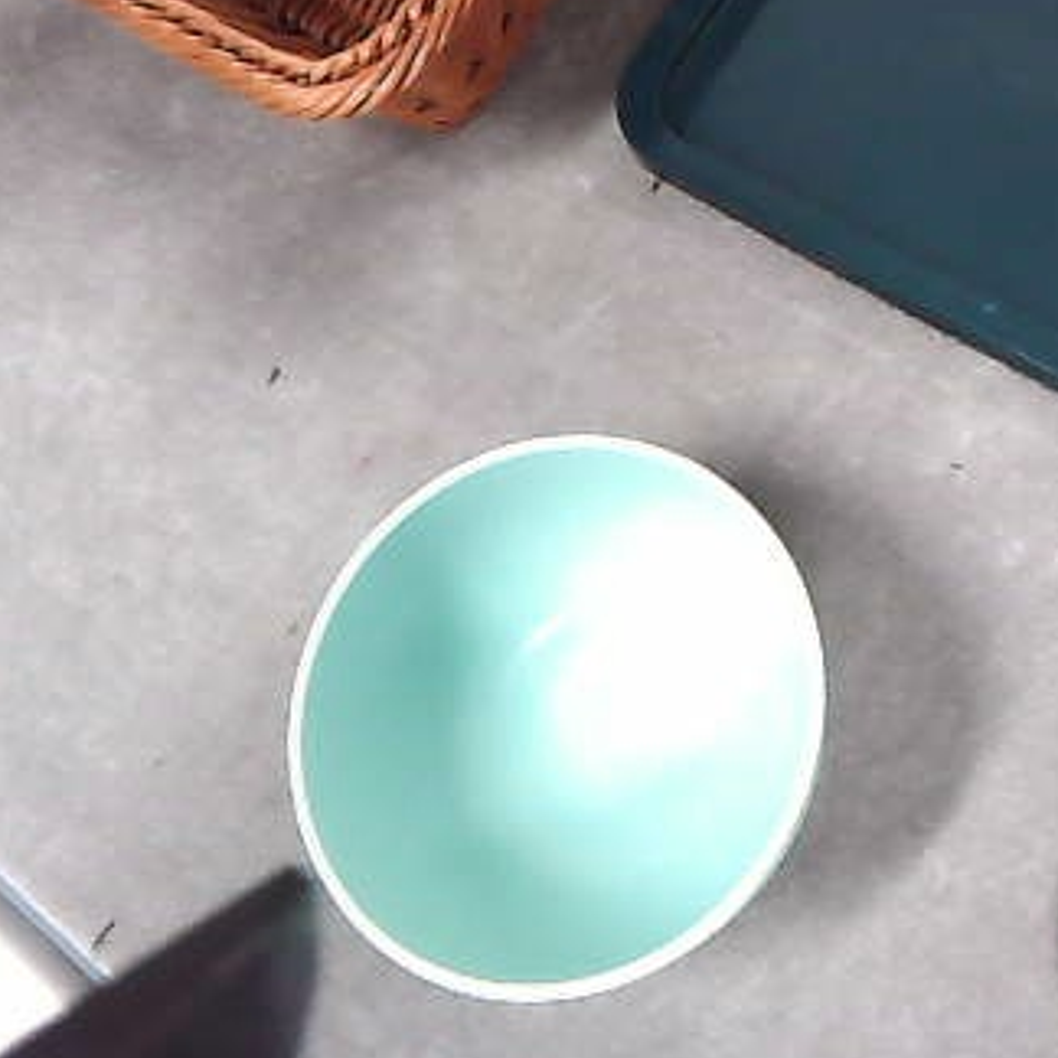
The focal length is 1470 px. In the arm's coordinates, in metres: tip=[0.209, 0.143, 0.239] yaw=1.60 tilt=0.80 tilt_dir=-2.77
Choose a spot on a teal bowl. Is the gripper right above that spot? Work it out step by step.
Teal bowl: at (556, 739)
Where the gripper would land: (1019, 1052)
Gap right in the picture ≈ -0.107 m
Gap up in the picture ≈ 0.074 m
Picture right, in the arm's axes = (cos(yaw), sin(yaw)) = (cos(1.60), sin(1.60)) = (-0.029, 1.000)
Picture up, in the arm's axes = (-sin(yaw), cos(yaw)) = (-1.000, -0.029)
Move = gap right × picture right + gap up × picture up = -0.107 × (-0.029, 1.000) + 0.074 × (-1.000, -0.029) = (-0.071, -0.109) m
Goal = tip + move = (0.209, 0.143) + (-0.071, -0.109) = (0.138, 0.034) m
Distance to move = √((-0.071)² + (-0.109)²) = 0.130 m
Lined up (within 0.02 m)? 0.130 ≥ 0.02, so no
